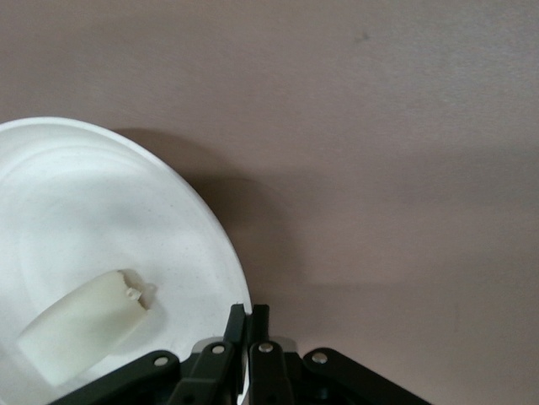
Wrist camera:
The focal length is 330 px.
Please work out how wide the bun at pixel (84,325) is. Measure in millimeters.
38 millimeters, roughly.
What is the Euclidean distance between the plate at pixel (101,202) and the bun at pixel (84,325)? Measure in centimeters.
The distance is about 6.2 centimeters.
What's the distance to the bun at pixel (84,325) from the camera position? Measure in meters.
The camera is 0.163 meters from the bun at pixel (84,325).
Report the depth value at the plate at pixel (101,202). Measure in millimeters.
Somewhere near 169 millimeters.
